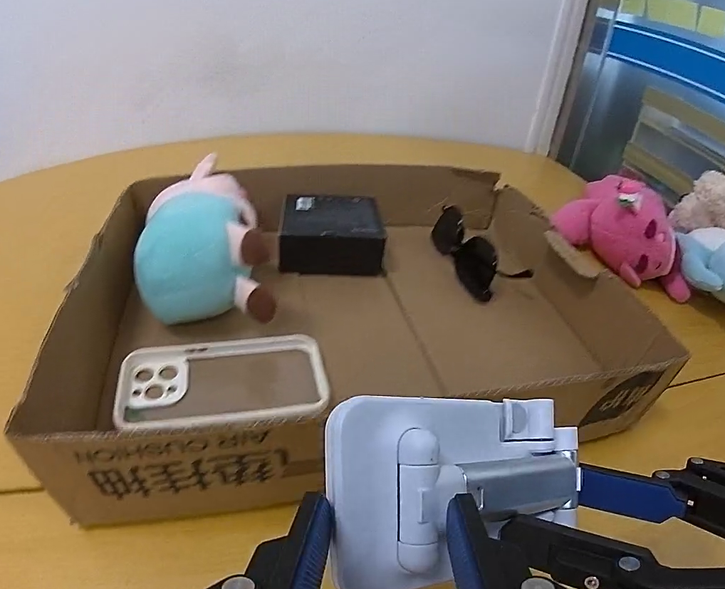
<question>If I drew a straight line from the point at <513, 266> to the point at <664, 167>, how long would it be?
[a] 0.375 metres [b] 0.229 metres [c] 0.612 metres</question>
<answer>[c] 0.612 metres</answer>
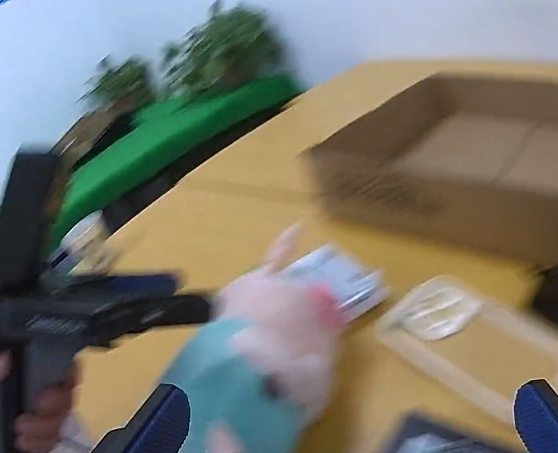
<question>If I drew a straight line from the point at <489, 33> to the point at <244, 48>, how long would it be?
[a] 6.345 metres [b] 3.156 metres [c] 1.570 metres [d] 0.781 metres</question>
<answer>[d] 0.781 metres</answer>
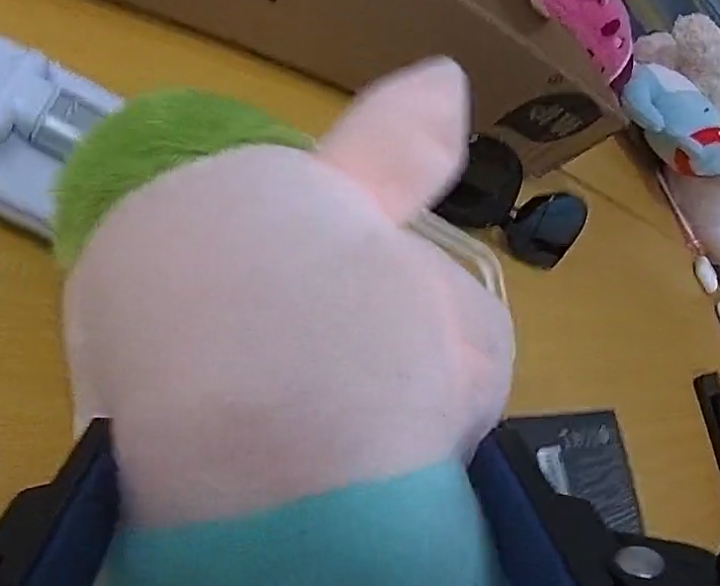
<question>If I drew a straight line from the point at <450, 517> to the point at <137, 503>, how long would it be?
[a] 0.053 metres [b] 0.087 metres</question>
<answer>[a] 0.053 metres</answer>
